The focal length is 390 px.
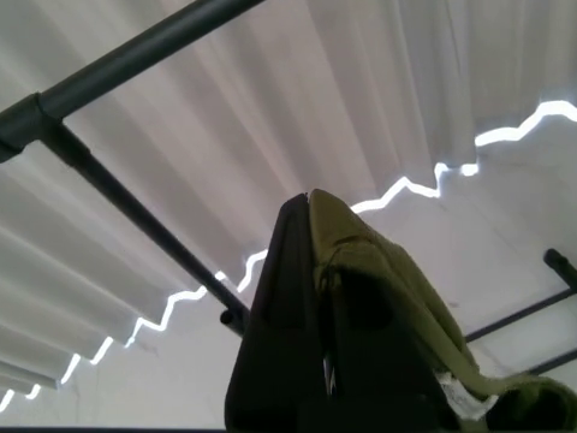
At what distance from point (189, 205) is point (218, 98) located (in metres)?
0.40

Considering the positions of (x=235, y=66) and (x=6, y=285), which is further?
(x=6, y=285)

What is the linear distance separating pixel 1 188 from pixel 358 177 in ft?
3.68

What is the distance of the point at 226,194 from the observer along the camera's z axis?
4.268 feet

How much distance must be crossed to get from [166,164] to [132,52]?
88.6 cm

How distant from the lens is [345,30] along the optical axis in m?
1.01

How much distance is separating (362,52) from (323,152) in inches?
13.30

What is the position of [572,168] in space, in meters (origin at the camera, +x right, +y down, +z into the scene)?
(0.940, -0.157, 1.298)

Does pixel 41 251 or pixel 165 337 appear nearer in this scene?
pixel 41 251

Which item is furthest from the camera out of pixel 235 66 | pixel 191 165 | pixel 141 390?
pixel 141 390

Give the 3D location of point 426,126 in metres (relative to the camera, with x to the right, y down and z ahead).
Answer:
(0.450, -0.292, 1.275)

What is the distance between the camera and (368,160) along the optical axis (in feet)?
4.46

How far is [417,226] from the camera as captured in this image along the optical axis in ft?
4.59

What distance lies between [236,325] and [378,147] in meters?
0.94

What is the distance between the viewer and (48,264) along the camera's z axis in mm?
1260

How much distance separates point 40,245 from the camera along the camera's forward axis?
1.21 m

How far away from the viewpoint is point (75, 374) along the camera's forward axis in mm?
1615

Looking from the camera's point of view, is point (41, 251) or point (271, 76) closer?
point (271, 76)

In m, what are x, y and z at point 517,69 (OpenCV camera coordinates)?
(0.738, -0.475, 1.261)

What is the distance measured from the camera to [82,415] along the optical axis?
147.9cm

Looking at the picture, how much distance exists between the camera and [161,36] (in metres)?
0.29

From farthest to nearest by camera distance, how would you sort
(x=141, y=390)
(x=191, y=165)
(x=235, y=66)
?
(x=141, y=390)
(x=191, y=165)
(x=235, y=66)

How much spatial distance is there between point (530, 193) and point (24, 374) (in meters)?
2.05
